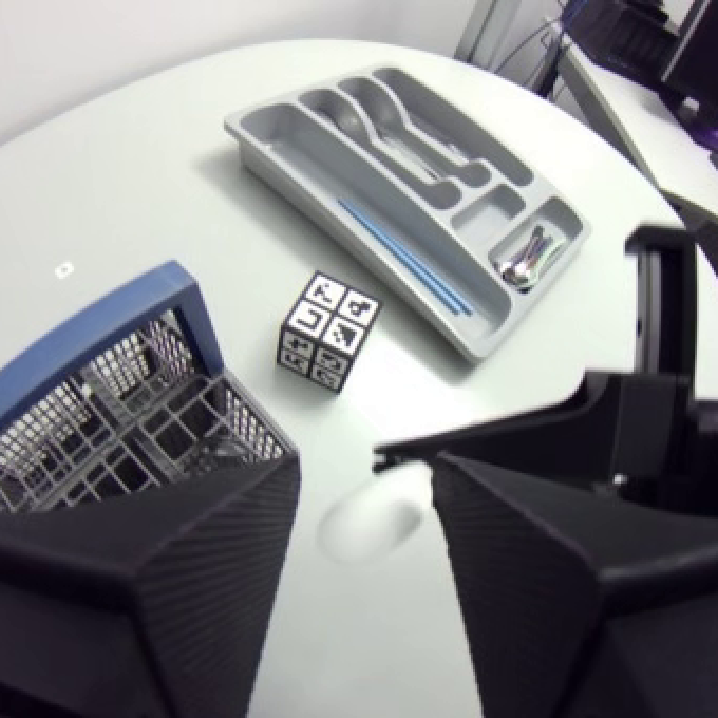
The breadth of the patterned cube seen at x=328, y=326 is about two inches.
